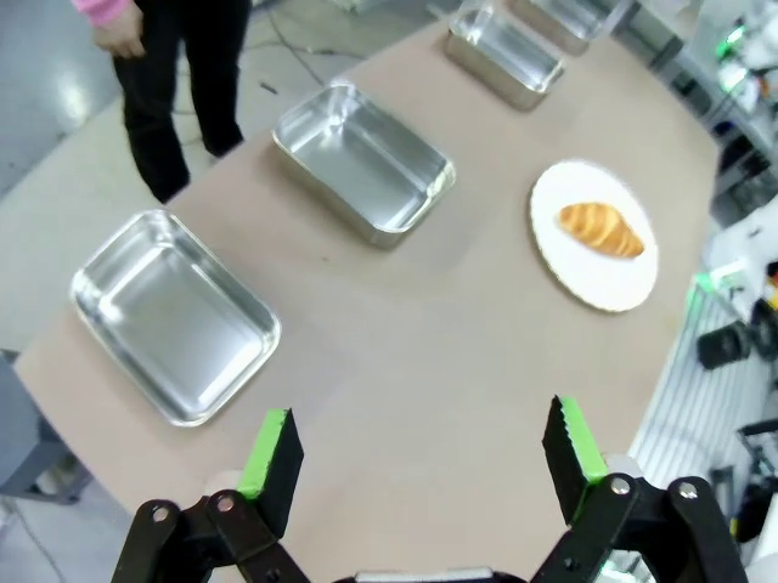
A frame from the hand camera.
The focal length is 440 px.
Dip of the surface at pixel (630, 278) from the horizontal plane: 9 degrees
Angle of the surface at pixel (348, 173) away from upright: 88 degrees
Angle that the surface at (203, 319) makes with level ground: 1 degree
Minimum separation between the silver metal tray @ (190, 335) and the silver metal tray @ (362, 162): 12.0 cm
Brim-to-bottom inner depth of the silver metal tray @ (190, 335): 4.9 cm
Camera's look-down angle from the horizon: 66 degrees
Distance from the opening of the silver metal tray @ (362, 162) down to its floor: 5.1 cm
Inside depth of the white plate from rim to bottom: 1.1 cm
